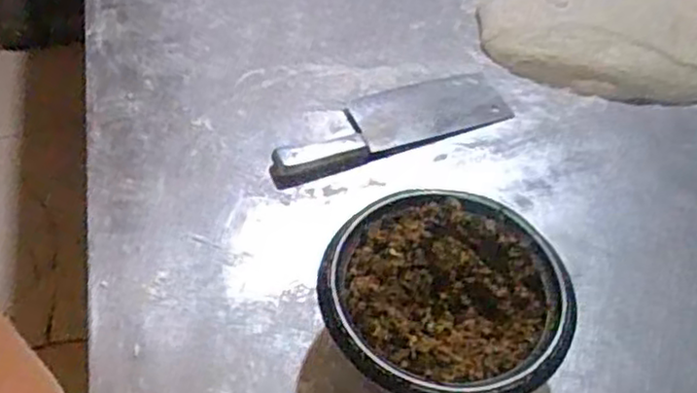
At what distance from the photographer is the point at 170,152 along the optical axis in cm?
74.4

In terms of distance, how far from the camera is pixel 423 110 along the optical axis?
0.784m

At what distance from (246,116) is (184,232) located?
0.554 feet

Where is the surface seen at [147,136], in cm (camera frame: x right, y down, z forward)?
(-20.9, -6.2, 75.0)

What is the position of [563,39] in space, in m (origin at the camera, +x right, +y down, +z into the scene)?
(0.235, -0.172, 0.810)

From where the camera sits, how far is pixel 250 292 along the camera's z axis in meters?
0.647

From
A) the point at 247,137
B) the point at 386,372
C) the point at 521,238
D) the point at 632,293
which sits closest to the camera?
the point at 386,372

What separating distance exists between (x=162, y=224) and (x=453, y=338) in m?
0.300

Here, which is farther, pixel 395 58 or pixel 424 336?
pixel 395 58

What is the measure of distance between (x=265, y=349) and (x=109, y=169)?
256 mm

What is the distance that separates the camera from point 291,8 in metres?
0.893

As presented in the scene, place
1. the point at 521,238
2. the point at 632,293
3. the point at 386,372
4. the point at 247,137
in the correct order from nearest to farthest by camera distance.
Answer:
the point at 386,372, the point at 521,238, the point at 632,293, the point at 247,137

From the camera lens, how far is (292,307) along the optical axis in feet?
2.099

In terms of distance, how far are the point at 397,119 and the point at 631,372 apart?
335 mm

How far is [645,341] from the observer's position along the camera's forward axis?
64.5cm

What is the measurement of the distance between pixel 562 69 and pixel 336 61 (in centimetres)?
24.9

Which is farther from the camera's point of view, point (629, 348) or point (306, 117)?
point (306, 117)

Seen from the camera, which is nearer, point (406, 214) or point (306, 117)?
point (406, 214)

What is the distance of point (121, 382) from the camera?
584 mm

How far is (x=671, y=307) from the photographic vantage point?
2.188 feet

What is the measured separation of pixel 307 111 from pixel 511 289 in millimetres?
324

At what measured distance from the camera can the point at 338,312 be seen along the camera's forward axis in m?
0.546

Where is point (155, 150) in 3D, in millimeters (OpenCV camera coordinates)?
(-199, -48, 743)
